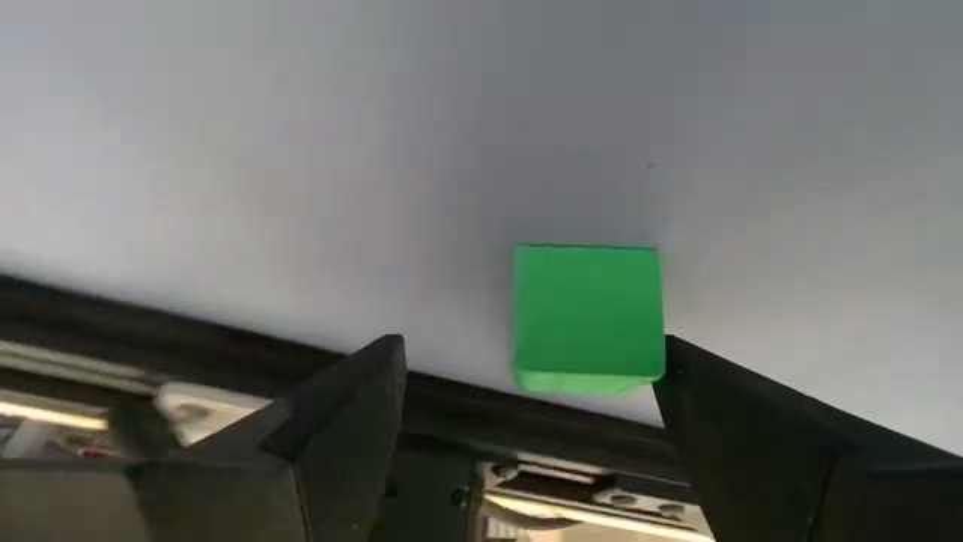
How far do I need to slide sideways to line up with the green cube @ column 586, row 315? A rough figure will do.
0.01 metres to the right
